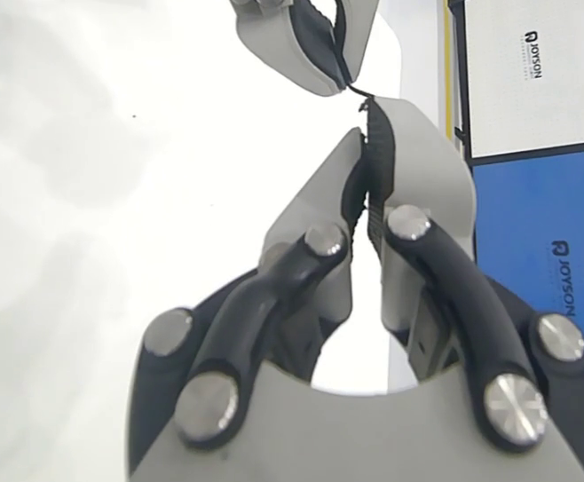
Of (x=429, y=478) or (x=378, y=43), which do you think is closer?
(x=429, y=478)

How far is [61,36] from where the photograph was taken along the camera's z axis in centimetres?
25.1

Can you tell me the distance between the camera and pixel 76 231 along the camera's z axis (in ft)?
0.891

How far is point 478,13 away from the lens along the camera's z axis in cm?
223.2

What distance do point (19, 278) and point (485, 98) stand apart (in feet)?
8.385

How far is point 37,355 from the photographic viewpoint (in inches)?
10.43

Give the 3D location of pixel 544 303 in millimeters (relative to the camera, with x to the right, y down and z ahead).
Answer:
(1303, 318, 1977)

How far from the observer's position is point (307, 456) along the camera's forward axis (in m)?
0.065

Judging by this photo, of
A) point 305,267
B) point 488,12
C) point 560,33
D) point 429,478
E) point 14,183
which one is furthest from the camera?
point 488,12

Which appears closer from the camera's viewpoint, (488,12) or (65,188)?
(65,188)

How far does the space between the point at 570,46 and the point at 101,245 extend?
259.8 cm

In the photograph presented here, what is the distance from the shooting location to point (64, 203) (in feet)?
0.867

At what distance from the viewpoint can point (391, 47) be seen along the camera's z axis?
1.886 ft

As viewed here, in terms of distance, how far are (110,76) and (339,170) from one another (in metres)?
0.231

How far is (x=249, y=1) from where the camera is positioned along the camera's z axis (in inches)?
5.88

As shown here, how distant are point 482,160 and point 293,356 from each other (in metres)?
2.505

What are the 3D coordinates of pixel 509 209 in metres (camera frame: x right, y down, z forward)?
(1.255, -0.173, 2.125)

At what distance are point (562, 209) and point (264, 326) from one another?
2.366 meters

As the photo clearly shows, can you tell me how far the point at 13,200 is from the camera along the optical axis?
24.7 centimetres

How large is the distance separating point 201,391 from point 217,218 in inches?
11.00

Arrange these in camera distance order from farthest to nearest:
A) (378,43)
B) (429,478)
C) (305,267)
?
(378,43)
(305,267)
(429,478)

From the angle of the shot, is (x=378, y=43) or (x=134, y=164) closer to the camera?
(x=134, y=164)

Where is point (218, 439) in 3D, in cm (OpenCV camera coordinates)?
(-0.9, 2.6, 6.9)
